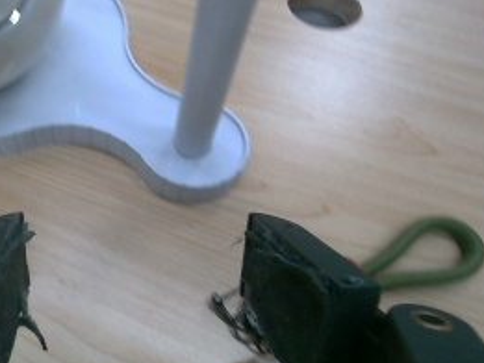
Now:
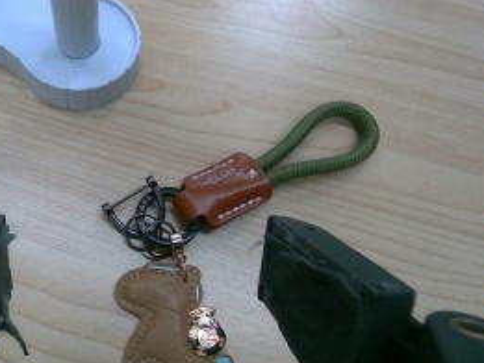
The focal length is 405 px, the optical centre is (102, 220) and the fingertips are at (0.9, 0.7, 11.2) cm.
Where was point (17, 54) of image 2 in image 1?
[138, 150]
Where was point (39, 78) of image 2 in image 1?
[156, 172]
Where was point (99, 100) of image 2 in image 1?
[207, 196]
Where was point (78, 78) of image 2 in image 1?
[192, 175]
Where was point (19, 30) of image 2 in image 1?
[140, 129]
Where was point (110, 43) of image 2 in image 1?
[222, 147]
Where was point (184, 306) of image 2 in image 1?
out of view
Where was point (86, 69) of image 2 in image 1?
[199, 168]
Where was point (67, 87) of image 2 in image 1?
[182, 182]
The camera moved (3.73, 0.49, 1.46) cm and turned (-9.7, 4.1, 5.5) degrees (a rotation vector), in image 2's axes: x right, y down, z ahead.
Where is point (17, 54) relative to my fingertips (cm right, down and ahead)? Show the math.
Match in image 1: (138, 150)
Lens distortion: small
With the camera's turn undone = (138, 150) rotated by (9.7, -4.1, -5.5) degrees = (99, 75)
Parallax in x = 99 - 17 = 82 px
Pixels from centre = 99 - 102 = -3 px
Depth = (focal length * move right - pixels from centre * move ahead) / parallax = (405 * 3.73 - (-3) * 1.46) / 82 = (1510.65 - (-4.38)) / 82 = 1515.03 / 82 = 18.5 cm
Right of the camera = (x - centre x) * depth / focal length = (17 - 102) * 18.5 / 405 = -3.9 cm
Down from the camera = (y - centre y) * depth / focal length = (54 - 220) * 18.5 / 405 = -7.6 cm
From the fingertips = (right, down, depth) - fingertips = (-3.9, -7.6, 18.5) - (0.9, 0.7, 11.2) = (-4.8, -8.3, 7.3) cm
Between the fingers? no
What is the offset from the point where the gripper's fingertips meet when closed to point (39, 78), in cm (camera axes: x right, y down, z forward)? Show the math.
Match in image 1: (156, 172)
Lens distortion: small
With the camera's turn undone = (156, 172) rotated by (9.7, -4.1, -5.5) degrees = (120, 97)
Parallax in x = 120 - 39 = 81 px
Pixels from centre = 120 - 102 = 18 px
Depth = (focal length * move right - pixels from centre * move ahead) / parallax = (405 * 3.73 - 18 * 1.46) / 81 = (1510.65 - 26.28) / 81 = 1484.37 / 81 = 18.3 cm
Right of the camera = (x - centre x) * depth / focal length = (39 - 102) * 18.3 / 405 = -2.8 cm
Down from the camera = (y - centre y) * depth / focal length = (78 - 220) * 18.3 / 405 = -6.4 cm
From the fingertips = (right, down, depth) - fingertips = (-2.8, -6.4, 18.3) - (0.9, 0.7, 11.2) = (-3.7, -7.1, 7.1) cm
Between the fingers? no
